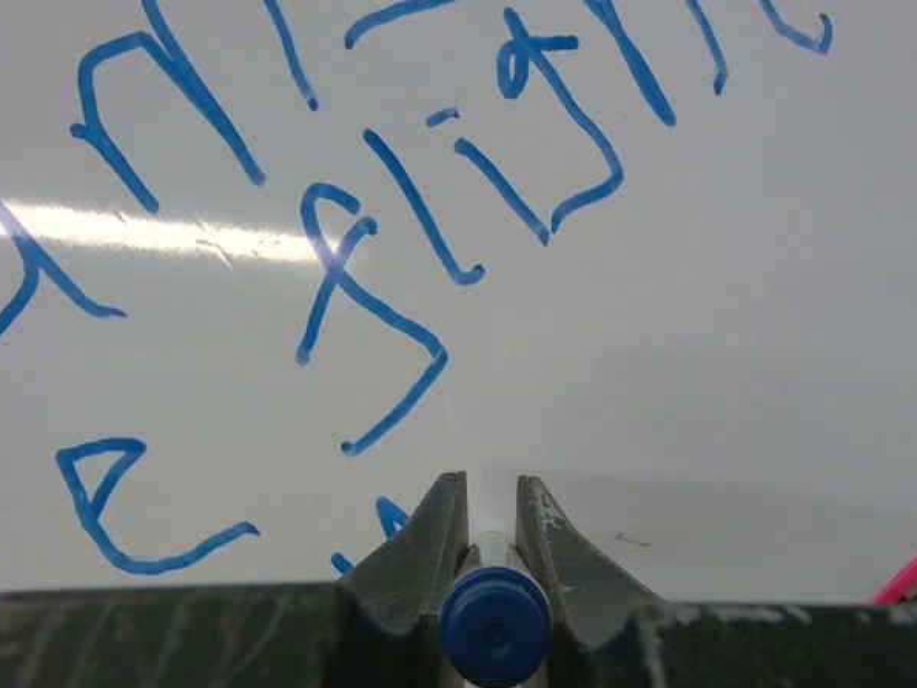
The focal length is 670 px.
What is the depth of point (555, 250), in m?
0.180
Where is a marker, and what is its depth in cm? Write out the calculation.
Pixel: (493, 620)
Edge pixels: (468, 679), (524, 566)
Span in the image = √((524 − 468)² + (679 − 566)²) = 126 px
Real span ≈ 1.5 cm
Depth = focal length × real span ÷ span in the image = 670 × 1.5 ÷ 126 = 8.0 cm
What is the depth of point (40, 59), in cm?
16.4
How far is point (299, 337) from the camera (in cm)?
17.5
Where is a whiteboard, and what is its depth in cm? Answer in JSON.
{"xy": [738, 293], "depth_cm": 18.6}
